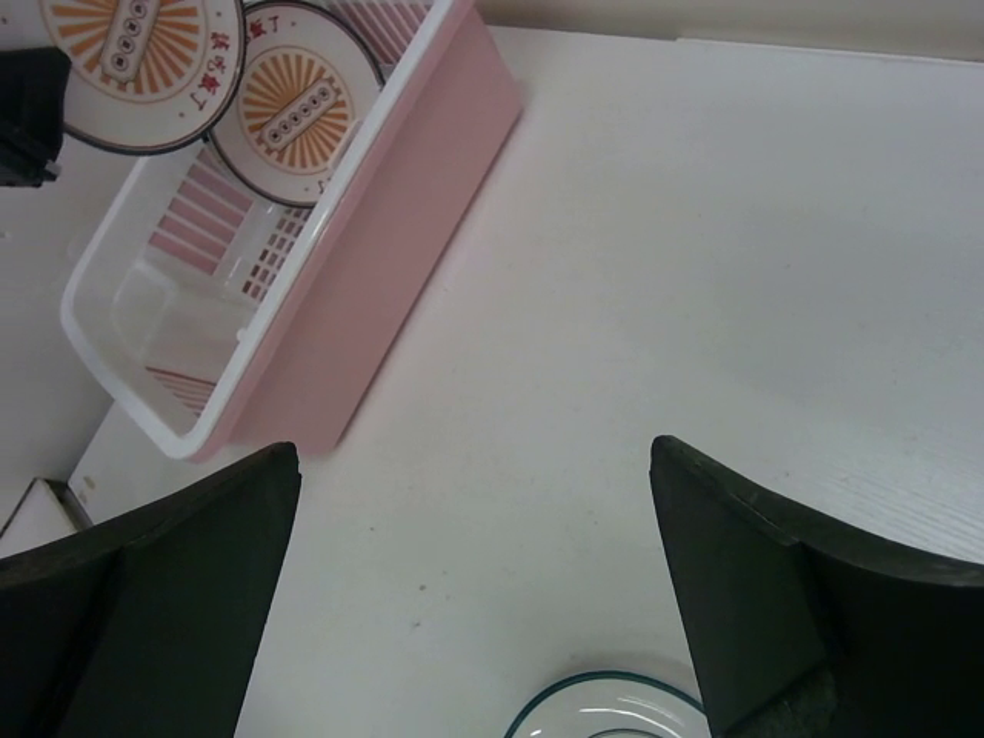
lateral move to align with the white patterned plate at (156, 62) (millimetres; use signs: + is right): -239
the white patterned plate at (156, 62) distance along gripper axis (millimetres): 373
